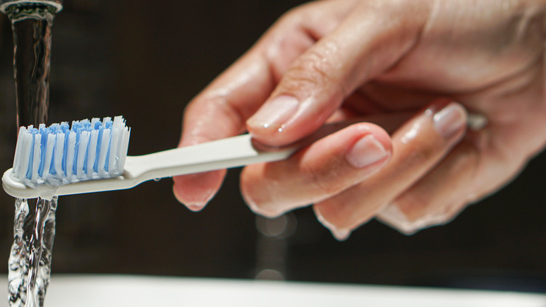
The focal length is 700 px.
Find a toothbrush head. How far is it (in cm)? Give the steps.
Position in the image: (70, 152)
Edges: (7, 173), (127, 140)
Size in the image = √((127 − 7)² + (173 − 140)²) = 124 px
Real size ≈ 3.5 cm
Distance from the camera = focal length × real size ÷ size in the image = 700 × 3.5 ÷ 124 = 19.8 cm
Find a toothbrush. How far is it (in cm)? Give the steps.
Position in the image: (118, 171)
Edges: (2, 178), (484, 123)
Size in the image = √((484 − 2)² + (178 − 123)²) = 485 px
Real size ≈ 13.8 cm
Distance from the camera = focal length × real size ÷ size in the image = 700 × 13.8 ÷ 485 = 19.9 cm
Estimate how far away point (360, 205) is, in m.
0.274
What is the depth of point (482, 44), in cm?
27.2
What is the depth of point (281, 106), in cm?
23.4
